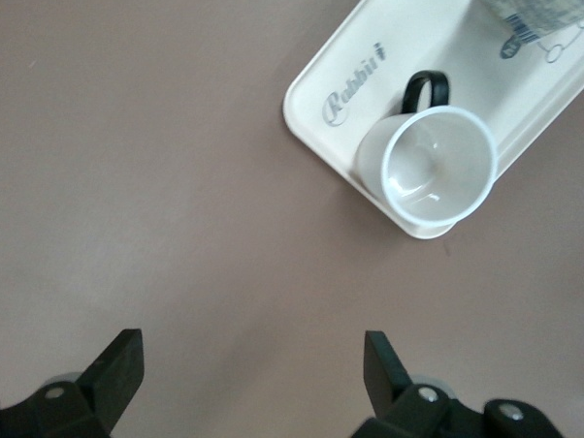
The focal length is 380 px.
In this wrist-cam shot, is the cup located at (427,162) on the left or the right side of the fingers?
Right
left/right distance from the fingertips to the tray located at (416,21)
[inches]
5.6 inches right
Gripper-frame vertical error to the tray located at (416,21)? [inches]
8.7 inches up
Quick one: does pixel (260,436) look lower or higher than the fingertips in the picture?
Lower
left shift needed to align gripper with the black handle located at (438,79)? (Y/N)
N
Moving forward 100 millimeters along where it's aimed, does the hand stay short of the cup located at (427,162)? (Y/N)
Y
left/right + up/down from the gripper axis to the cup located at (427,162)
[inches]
6.4 inches right, 3.6 inches up
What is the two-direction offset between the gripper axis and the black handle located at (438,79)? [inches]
5.5 inches right, 6.0 inches up
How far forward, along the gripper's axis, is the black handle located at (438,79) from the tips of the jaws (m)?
0.146 meters
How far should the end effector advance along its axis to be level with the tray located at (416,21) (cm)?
20.8 centimeters
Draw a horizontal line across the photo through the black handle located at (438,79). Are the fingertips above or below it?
Below
